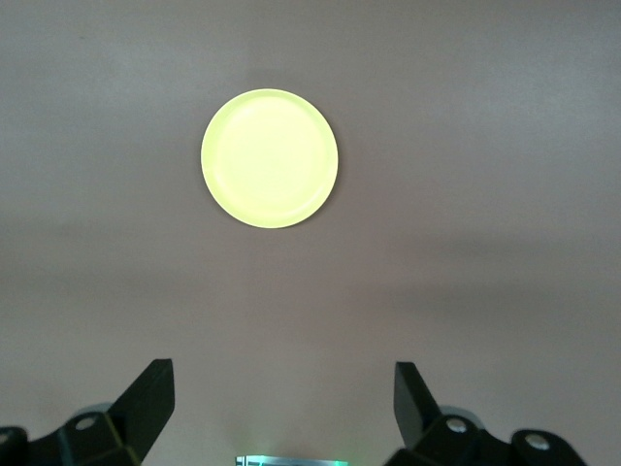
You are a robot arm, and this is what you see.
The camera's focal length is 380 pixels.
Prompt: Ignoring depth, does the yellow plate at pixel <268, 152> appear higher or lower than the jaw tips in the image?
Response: Higher.

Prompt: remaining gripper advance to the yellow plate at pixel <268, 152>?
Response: 0.364 meters.

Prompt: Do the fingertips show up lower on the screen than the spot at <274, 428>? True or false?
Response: False.

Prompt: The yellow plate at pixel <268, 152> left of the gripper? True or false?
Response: True.

